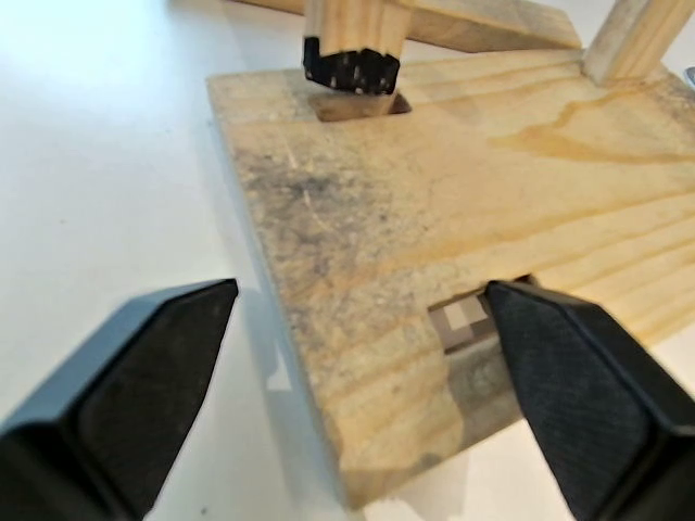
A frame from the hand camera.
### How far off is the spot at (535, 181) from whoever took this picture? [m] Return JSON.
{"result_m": 0.123}

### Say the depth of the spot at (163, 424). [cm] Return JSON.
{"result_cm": 6.7}

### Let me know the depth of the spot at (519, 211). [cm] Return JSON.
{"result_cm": 11.5}

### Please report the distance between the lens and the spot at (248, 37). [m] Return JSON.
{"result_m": 0.183}

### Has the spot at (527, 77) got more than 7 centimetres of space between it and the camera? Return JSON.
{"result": true}

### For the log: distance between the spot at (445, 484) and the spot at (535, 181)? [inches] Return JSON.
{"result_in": 4.3}

